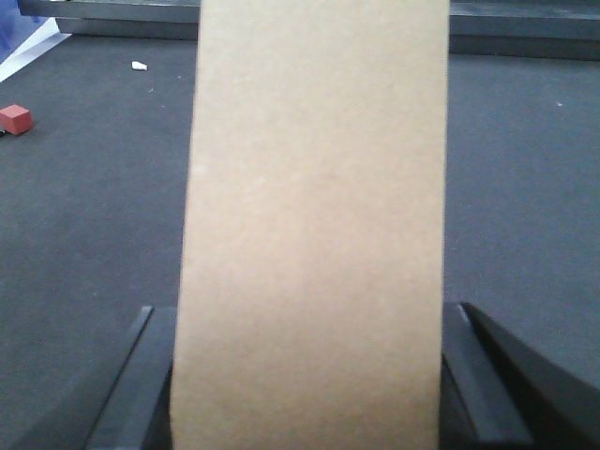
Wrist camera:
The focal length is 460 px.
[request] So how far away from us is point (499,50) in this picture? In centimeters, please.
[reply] 94.4 cm.
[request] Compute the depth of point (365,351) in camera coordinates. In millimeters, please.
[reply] 83 mm.
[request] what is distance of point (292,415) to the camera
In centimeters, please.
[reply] 8.3 cm.
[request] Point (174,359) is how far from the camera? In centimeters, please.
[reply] 8.3 cm.
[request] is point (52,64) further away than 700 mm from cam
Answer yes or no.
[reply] Yes.
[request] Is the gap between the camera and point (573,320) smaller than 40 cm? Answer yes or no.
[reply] No.
